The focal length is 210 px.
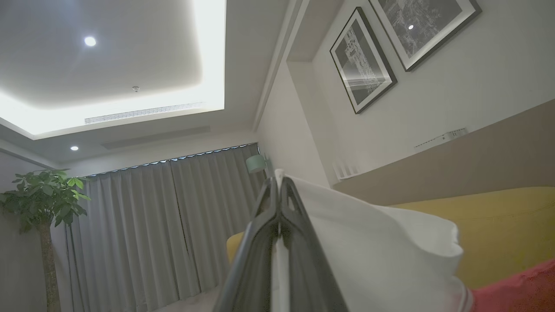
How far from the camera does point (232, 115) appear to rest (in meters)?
3.280

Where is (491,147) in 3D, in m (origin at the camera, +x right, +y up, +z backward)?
(0.749, 0.060, -0.706)

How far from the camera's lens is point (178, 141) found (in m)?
3.576

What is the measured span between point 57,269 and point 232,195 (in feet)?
7.858

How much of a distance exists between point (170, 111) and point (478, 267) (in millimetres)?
3120

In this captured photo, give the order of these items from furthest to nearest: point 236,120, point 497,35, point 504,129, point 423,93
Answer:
point 236,120 → point 423,93 → point 497,35 → point 504,129

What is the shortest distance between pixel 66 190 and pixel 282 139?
8.661 feet

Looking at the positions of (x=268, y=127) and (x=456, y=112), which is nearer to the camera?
(x=456, y=112)

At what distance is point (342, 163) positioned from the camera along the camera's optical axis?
6.174ft

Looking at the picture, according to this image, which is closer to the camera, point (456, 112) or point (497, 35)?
point (497, 35)

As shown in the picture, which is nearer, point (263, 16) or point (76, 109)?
point (263, 16)

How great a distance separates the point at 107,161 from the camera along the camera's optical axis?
3229mm

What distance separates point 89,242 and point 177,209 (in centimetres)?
124.1

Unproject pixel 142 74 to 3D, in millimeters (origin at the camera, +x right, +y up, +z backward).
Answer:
(-1396, 932, -2142)

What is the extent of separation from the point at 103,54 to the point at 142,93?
2.055ft

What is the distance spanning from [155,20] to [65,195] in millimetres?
2247

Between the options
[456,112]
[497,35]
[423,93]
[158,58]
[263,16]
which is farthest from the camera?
[158,58]

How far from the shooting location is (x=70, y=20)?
1.452 m

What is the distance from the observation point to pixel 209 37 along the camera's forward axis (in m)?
1.922

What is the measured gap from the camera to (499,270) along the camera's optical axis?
1.600 ft

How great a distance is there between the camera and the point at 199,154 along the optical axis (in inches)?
142.94

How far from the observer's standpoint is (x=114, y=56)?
6.088 feet

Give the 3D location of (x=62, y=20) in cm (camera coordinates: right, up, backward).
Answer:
(-157.0, 105.8, -142.7)
